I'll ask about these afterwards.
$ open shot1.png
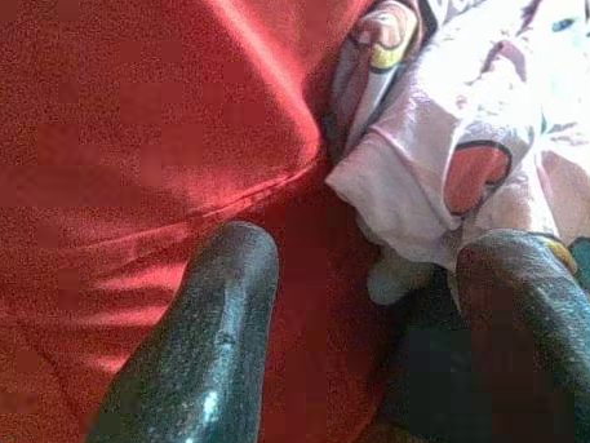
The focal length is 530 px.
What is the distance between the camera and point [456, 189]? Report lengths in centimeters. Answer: 37 cm.
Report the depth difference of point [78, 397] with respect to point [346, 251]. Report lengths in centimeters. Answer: -13 cm.
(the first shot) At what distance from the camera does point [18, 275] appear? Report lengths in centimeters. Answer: 24 cm.
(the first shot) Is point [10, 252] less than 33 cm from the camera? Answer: Yes.
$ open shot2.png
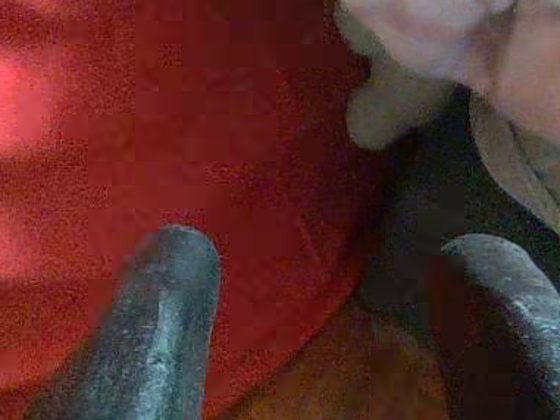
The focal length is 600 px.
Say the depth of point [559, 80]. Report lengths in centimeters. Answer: 22 cm.
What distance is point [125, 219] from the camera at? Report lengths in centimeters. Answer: 26 cm.
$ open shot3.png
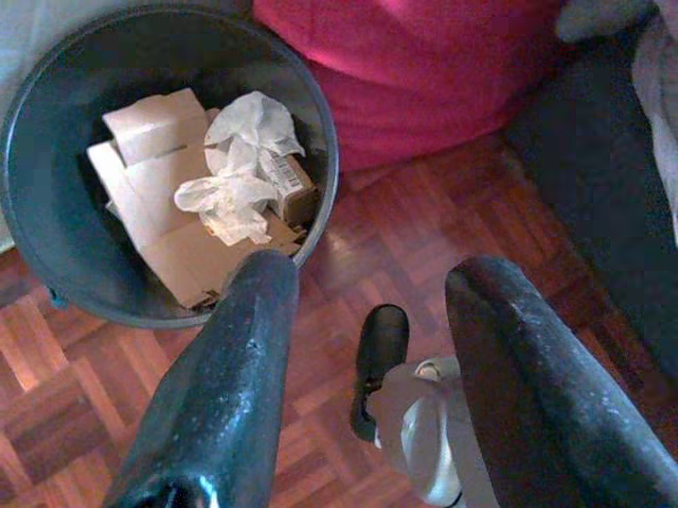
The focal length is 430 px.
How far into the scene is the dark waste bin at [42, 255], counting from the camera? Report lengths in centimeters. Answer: 37 cm.
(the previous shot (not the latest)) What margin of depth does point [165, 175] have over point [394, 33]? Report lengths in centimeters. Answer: 4 cm.
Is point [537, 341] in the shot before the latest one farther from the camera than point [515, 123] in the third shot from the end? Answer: No.
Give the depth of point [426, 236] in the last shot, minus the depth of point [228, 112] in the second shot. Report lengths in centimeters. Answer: 35 cm.
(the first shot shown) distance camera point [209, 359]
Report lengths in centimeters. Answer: 6 cm.
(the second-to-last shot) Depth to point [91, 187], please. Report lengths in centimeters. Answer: 24 cm.
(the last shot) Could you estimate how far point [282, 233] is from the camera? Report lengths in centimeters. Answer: 50 cm.
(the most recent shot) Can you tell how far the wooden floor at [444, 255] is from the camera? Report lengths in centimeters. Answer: 66 cm.
